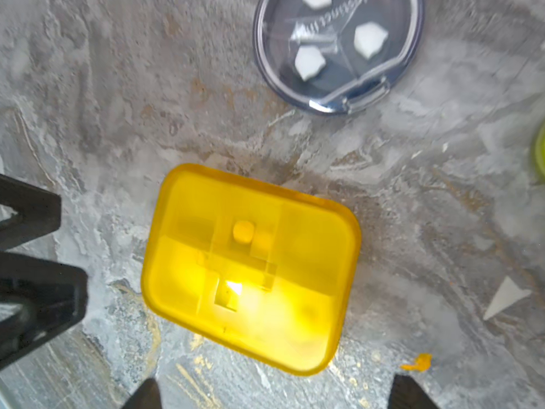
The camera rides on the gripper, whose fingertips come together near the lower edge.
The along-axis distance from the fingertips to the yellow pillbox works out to 6.6 centimetres.
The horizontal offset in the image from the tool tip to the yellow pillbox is 1.4 centimetres to the left.
